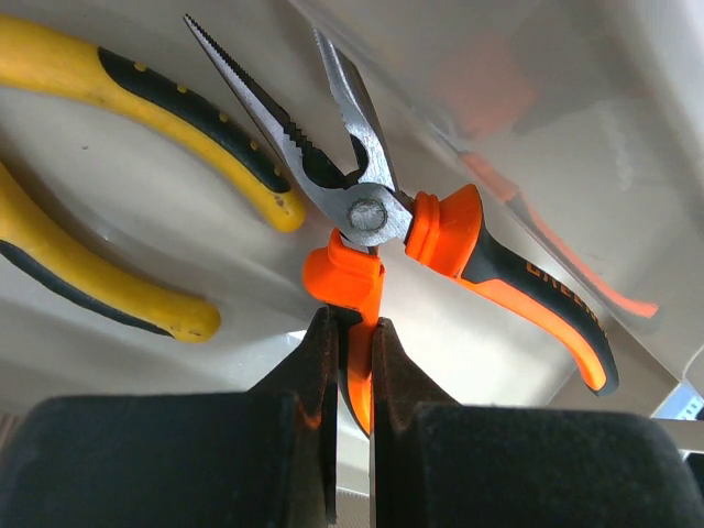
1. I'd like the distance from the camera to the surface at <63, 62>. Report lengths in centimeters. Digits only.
8.7
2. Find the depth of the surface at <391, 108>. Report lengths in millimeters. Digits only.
120
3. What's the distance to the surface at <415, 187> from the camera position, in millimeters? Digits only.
138
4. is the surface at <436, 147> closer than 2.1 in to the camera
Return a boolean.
false
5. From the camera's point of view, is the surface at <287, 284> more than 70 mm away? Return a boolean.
true
